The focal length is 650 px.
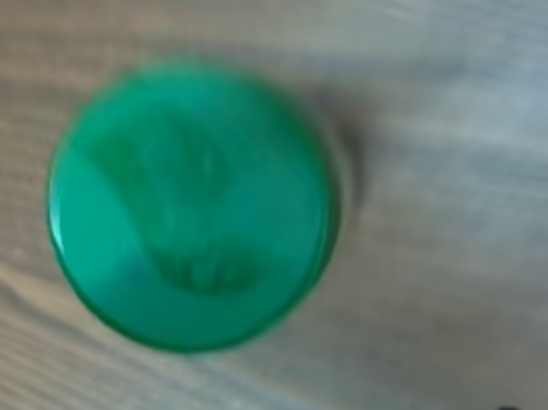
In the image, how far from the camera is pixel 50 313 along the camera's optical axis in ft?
0.79

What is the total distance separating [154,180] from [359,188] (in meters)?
0.09

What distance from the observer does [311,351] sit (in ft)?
0.74

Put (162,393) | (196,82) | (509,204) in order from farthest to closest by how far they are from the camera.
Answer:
(162,393), (509,204), (196,82)

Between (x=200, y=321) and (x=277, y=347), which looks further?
(x=277, y=347)

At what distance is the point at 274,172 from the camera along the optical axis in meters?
0.14

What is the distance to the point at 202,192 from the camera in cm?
13.9

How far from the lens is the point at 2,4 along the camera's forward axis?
23.6 centimetres

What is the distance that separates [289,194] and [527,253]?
0.350 ft

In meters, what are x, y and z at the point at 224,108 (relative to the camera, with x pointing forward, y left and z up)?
(0.138, 0.011, 0.021)

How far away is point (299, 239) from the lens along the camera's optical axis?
0.451 ft

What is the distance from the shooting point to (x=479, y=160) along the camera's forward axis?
0.21m

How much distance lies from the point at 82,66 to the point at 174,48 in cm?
3.6

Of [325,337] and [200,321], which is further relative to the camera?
[325,337]

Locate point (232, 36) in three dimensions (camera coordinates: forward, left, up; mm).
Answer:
(221, 15, 58)

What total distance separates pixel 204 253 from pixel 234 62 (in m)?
0.10

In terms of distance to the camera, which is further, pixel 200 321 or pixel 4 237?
pixel 4 237

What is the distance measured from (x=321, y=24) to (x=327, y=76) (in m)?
0.02

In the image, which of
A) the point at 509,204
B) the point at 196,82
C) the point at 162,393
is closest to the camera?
the point at 196,82

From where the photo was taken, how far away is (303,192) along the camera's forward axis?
137mm

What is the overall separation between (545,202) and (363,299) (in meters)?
0.06

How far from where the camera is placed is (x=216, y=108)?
0.14m

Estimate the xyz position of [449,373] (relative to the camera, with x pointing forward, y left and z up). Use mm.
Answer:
(217, -57, -55)
